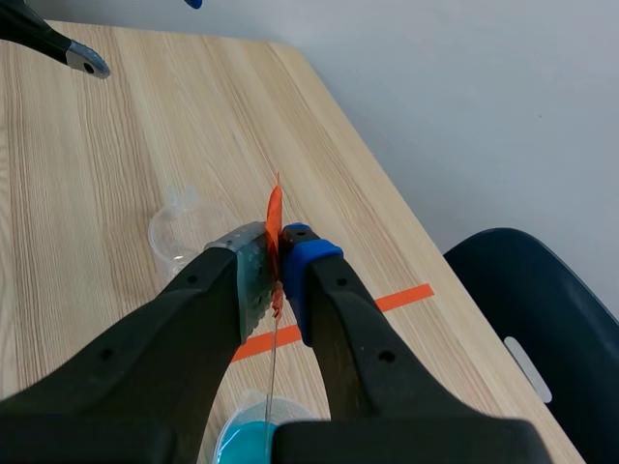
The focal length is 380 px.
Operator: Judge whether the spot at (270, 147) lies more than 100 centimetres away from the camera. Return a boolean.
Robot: false
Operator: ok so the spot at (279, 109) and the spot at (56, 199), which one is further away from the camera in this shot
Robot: the spot at (279, 109)
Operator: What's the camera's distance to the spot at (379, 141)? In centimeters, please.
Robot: 103.0 centimetres
